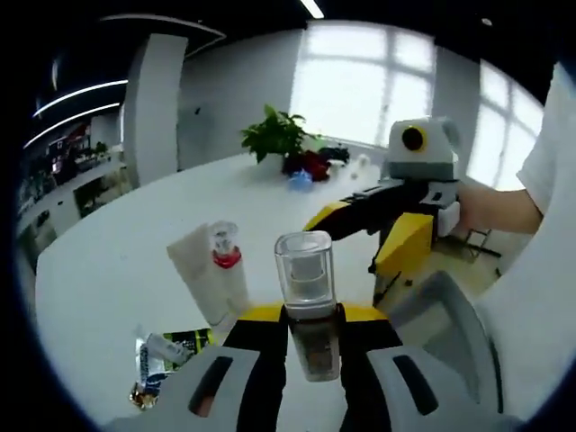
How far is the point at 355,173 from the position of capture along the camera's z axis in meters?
1.26

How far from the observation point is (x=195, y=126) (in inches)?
98.11

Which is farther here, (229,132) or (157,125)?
(229,132)

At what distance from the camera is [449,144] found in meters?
0.13

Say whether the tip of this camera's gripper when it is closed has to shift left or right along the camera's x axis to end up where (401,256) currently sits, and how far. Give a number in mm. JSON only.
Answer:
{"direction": "right", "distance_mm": 53}

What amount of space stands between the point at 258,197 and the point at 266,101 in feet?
6.71

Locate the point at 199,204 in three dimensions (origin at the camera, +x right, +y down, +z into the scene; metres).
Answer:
(-0.400, -0.064, 0.630)

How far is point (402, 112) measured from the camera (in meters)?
1.72

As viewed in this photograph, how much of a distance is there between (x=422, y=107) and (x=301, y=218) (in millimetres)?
2109

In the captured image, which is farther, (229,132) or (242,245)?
(229,132)

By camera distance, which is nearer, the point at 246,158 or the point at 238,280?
the point at 238,280

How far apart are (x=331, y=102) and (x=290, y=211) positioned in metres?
1.91

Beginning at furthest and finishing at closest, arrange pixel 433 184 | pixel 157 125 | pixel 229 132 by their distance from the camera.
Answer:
pixel 229 132 > pixel 157 125 > pixel 433 184

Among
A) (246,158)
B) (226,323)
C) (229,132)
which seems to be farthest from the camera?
(229,132)

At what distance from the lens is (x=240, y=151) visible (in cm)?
252.2

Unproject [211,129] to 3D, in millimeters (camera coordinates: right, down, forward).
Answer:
(-1474, -1446, 2455)

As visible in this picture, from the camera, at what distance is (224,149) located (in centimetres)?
256.7

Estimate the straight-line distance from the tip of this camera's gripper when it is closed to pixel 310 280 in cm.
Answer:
4.7

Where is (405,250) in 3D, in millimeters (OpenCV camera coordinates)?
(53, 15, 92)

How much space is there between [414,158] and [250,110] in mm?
2657

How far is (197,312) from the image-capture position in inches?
10.82

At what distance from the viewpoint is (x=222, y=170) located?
104.3cm

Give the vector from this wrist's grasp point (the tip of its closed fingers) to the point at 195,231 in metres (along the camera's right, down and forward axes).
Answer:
(-0.119, -0.040, 0.060)

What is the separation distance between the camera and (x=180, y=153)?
278.9cm

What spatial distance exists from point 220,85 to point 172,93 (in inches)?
29.73

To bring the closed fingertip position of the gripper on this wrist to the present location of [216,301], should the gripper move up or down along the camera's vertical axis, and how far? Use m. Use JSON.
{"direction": "down", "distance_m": 0.060}

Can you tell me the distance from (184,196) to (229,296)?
616 millimetres
